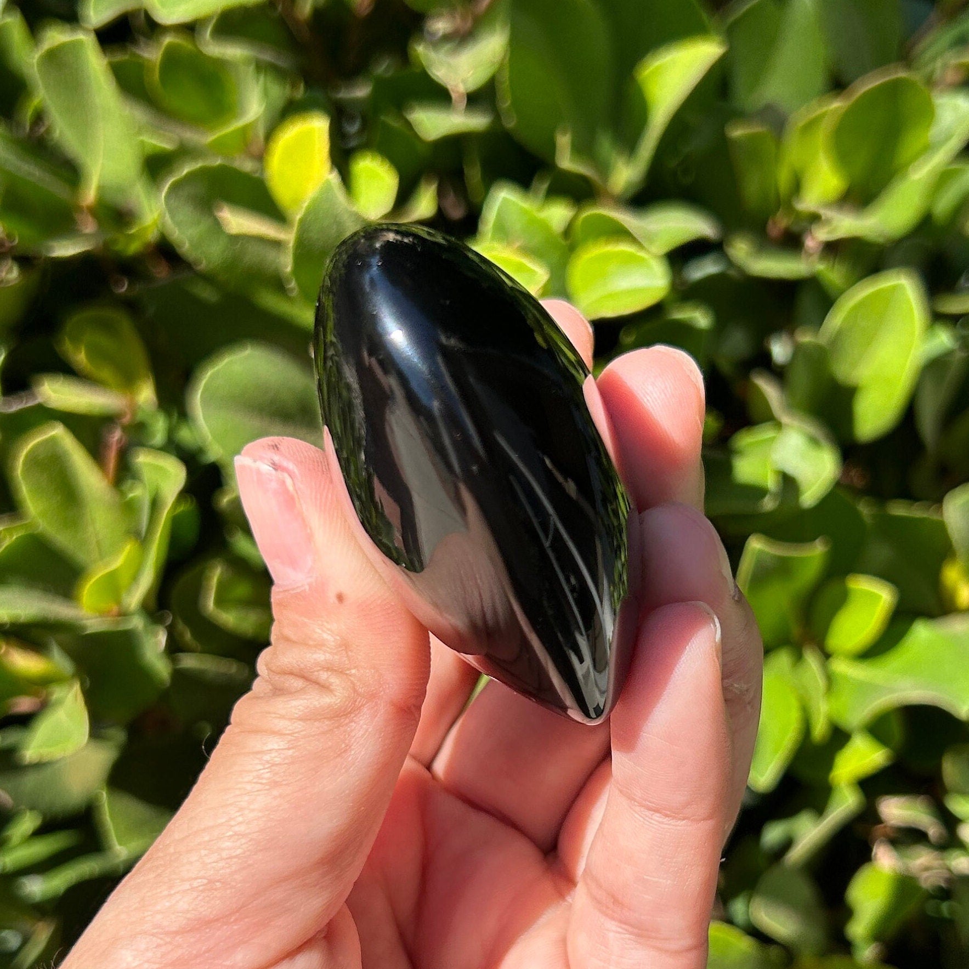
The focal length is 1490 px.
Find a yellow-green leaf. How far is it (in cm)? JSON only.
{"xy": [298, 159], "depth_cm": 27.3}
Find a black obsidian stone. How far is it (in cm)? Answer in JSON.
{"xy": [479, 462], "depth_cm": 19.9}
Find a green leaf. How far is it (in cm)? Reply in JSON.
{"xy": [91, 116], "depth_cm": 28.2}
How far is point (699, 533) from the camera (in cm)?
23.0
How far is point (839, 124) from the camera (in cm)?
26.6
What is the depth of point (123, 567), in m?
0.27
